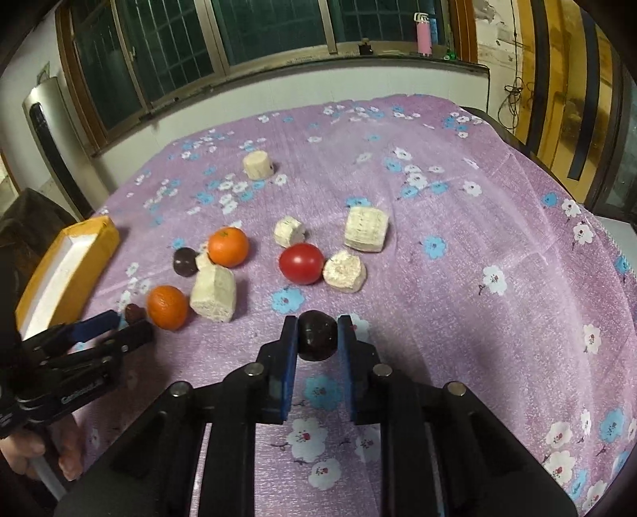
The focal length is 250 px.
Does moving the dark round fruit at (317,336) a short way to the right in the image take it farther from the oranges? Yes.
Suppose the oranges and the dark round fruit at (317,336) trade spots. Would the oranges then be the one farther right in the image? Yes.
